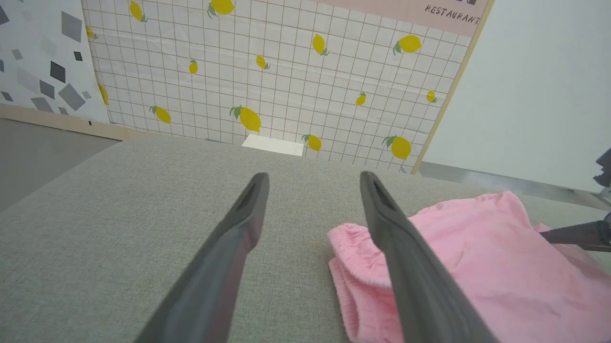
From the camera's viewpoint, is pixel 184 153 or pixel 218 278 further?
pixel 184 153

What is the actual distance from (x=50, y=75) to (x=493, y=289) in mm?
1369

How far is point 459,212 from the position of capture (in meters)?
0.28

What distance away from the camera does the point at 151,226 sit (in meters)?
0.23

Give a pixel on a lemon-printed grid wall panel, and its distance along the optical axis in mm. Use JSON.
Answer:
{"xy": [286, 71], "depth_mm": 786}

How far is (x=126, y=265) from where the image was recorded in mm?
189

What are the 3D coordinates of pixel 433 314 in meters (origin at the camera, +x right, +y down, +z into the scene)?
(0.030, 0.035, 0.051)

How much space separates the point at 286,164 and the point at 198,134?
69.0 centimetres

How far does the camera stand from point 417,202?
33.0 centimetres

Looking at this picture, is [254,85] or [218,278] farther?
[254,85]

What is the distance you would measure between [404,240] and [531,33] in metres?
1.20

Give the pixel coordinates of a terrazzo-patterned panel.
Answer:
(43, 57)

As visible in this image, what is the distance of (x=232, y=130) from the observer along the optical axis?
91.3cm

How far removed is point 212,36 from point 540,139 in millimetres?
1432

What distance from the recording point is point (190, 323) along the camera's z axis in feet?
0.17

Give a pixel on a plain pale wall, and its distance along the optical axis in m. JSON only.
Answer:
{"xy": [539, 95], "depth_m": 0.917}

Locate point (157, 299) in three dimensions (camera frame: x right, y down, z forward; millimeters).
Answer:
(-110, 104, 170)

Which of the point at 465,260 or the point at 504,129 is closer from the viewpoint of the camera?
the point at 465,260

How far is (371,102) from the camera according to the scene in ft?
2.69

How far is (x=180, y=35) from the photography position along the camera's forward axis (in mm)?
745
